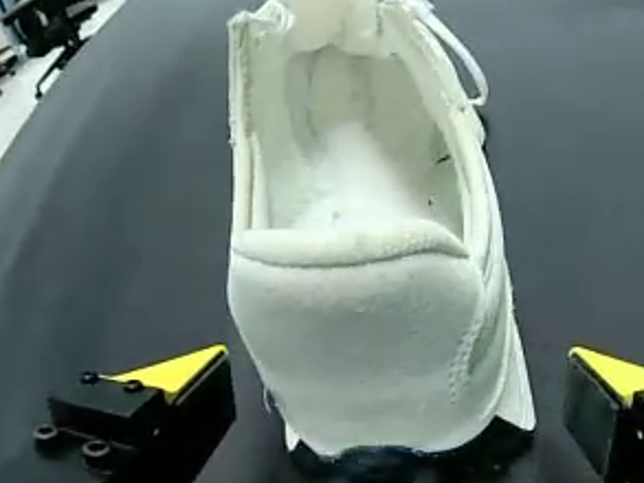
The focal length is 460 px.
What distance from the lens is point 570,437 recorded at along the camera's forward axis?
0.138 meters

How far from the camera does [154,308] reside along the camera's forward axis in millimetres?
232

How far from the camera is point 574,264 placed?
7.00 inches

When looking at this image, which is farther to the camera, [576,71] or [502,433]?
[576,71]

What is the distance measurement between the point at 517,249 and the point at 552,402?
0.072 m

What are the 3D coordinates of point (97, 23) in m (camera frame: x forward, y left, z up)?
(3.311, 2.006, 1.767)

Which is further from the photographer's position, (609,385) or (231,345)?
(231,345)

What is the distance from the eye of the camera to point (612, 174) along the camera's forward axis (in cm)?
19.8

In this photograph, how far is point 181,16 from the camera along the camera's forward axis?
1.683 feet

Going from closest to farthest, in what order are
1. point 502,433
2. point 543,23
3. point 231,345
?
point 502,433 < point 231,345 < point 543,23

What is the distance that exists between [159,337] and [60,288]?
0.323ft

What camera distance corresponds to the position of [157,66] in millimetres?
423

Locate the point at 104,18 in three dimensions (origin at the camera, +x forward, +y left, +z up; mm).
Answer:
(3361, 1976, 1831)

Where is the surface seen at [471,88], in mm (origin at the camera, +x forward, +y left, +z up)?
(269, -93, 96)

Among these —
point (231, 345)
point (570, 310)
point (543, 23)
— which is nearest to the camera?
point (570, 310)

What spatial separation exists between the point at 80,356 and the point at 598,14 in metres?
0.432

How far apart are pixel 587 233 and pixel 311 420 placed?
0.508 ft

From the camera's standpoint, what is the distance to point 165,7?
0.561m

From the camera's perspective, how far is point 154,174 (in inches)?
11.99

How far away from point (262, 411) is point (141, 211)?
6.34 inches

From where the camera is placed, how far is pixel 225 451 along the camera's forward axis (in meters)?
0.175

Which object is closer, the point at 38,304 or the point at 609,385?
the point at 609,385

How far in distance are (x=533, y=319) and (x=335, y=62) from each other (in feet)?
0.447
